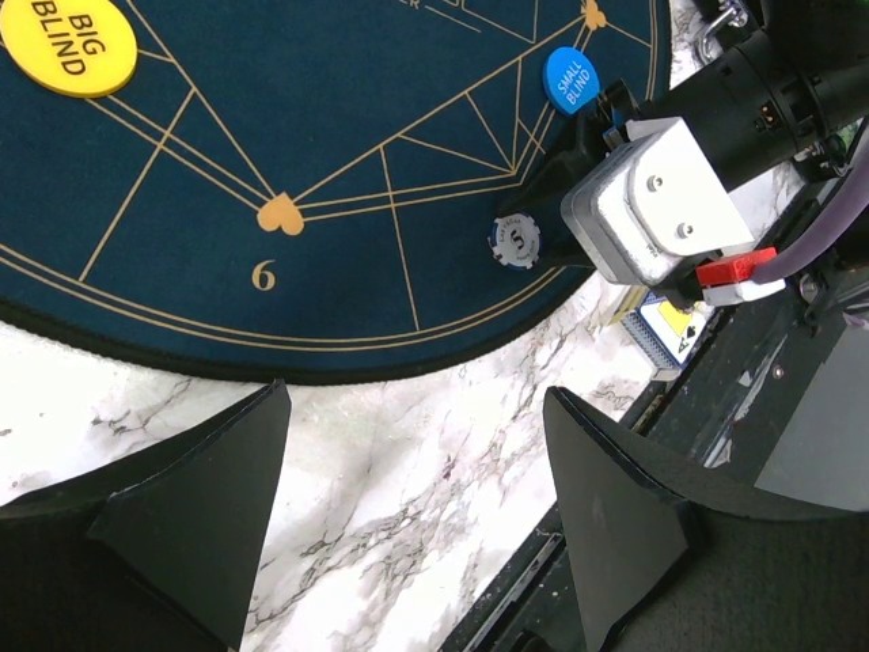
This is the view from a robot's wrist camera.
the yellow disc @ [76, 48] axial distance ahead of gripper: 7 in.
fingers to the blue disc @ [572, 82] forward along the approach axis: 12 in.
